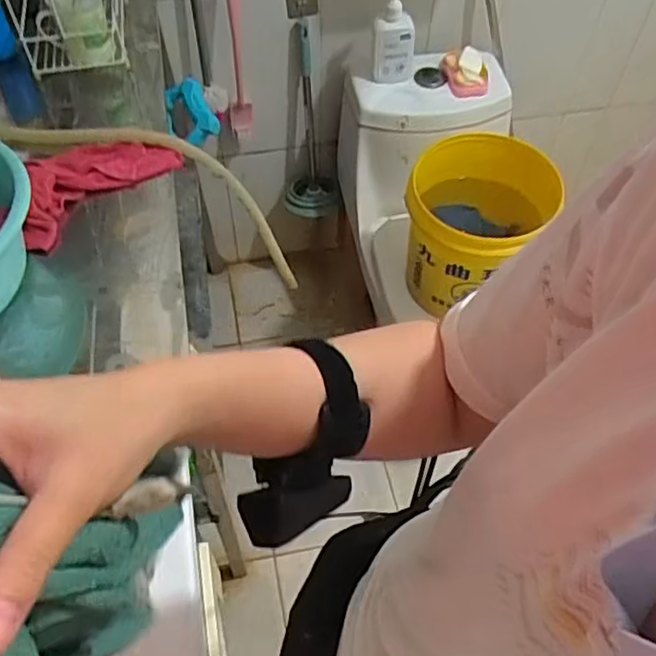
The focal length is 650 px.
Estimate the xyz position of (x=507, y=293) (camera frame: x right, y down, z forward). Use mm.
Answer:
(92, -17, 339)

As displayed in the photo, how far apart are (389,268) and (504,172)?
0.434 meters

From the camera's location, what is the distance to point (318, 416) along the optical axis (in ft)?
1.104

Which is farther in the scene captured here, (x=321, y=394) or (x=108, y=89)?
(x=108, y=89)

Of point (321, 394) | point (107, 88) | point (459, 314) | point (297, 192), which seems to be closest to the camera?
point (321, 394)

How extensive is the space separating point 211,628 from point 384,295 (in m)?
1.001

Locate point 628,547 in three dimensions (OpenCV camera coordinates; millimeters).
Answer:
(98, 72, 214)

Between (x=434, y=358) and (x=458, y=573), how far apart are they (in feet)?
0.384

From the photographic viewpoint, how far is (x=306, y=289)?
6.512ft

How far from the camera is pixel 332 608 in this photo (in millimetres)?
811

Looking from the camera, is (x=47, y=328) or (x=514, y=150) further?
(x=514, y=150)

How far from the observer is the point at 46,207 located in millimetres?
912

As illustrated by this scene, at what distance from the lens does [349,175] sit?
5.033 ft

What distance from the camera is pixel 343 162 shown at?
150.6 centimetres

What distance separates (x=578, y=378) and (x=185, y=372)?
168mm

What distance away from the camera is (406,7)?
134.2 cm

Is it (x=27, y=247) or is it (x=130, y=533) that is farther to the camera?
(x=27, y=247)

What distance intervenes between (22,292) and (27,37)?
48.2 cm

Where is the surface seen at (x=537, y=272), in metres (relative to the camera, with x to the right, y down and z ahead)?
(0.102, -0.027, 0.322)

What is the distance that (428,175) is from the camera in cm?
121.2

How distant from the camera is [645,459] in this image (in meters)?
0.234

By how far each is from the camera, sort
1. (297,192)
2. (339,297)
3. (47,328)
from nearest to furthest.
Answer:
(47,328)
(297,192)
(339,297)

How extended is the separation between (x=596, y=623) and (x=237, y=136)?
4.988ft
